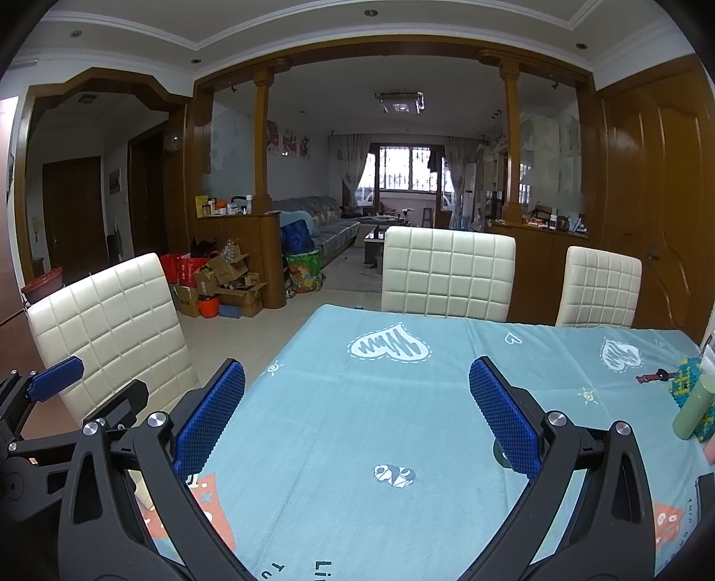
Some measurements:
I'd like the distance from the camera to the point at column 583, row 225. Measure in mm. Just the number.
1653
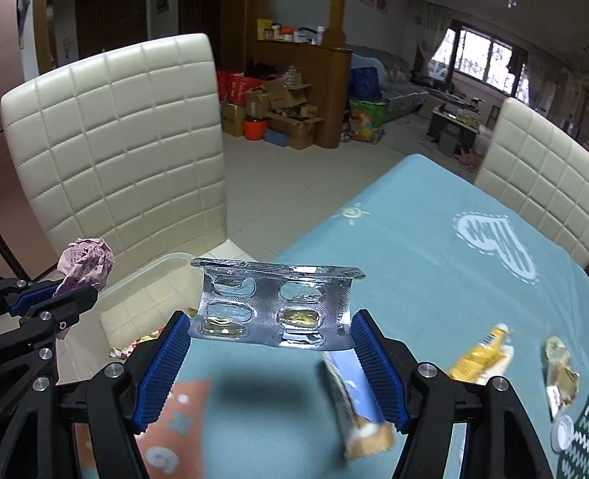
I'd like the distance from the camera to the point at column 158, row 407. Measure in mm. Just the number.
68
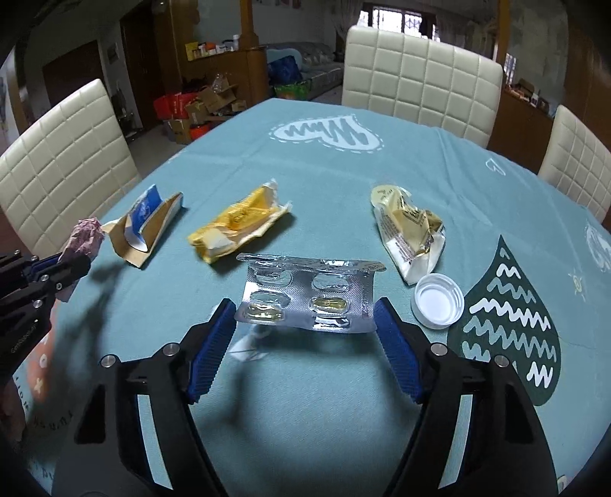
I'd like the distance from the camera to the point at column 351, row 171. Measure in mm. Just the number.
253
